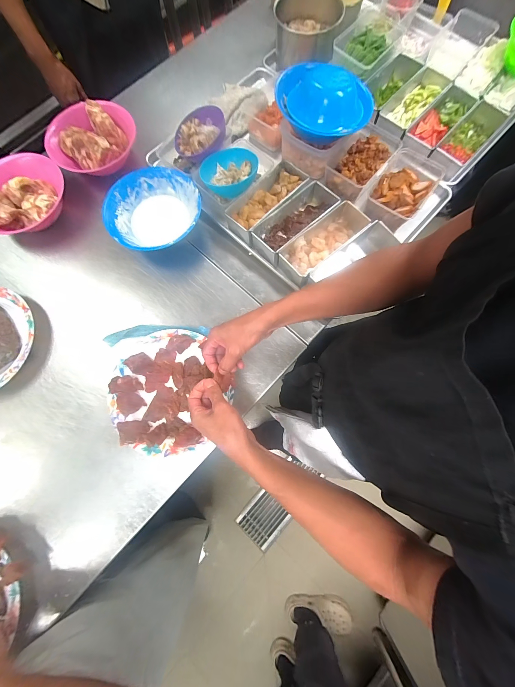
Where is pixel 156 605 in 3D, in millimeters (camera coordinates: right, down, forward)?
(-228, 590, 566)

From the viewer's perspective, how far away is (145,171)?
595 mm

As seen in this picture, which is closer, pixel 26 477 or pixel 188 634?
pixel 26 477

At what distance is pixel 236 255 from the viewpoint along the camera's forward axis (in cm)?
60.8

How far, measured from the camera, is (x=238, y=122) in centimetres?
67.4

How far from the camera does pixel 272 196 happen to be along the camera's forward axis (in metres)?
0.61

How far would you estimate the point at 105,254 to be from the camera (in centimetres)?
61.9

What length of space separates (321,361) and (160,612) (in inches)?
26.52

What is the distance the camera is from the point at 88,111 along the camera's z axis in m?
0.60

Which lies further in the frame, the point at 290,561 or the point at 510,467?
the point at 290,561

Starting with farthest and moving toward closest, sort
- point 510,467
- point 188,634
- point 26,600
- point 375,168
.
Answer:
1. point 188,634
2. point 375,168
3. point 26,600
4. point 510,467

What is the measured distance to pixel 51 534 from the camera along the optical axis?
489 millimetres

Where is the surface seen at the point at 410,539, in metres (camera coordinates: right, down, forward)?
(0.186, 0.239, 0.307)

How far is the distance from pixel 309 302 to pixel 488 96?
770mm

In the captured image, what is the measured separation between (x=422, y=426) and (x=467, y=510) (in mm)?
53

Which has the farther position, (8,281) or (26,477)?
(8,281)

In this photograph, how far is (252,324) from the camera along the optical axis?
1.311ft

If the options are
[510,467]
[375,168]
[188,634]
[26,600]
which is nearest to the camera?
[510,467]

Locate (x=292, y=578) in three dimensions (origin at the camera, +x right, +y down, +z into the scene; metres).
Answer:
(0.156, 1.053, 1.128)

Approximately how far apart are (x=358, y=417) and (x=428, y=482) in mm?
102

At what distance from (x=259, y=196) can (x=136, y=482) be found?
68.6cm

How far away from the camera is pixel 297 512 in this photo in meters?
0.33

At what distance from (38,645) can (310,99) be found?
113.5 centimetres
